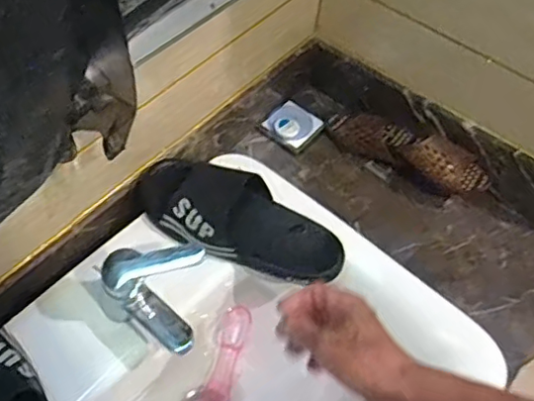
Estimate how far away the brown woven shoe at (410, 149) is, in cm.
90.6
